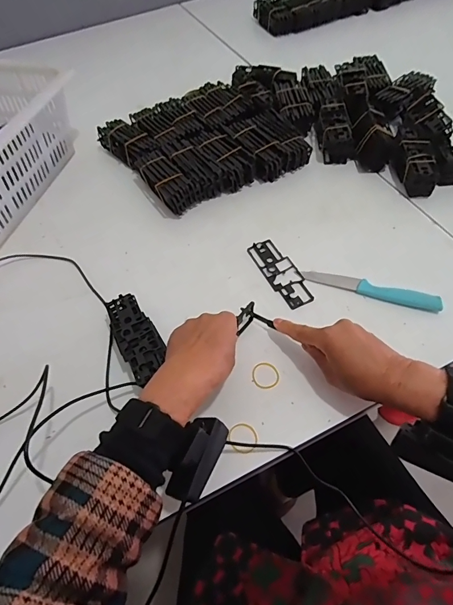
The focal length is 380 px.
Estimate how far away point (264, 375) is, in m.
0.44
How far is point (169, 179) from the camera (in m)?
0.60
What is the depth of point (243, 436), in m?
0.40
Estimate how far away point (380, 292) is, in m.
0.49
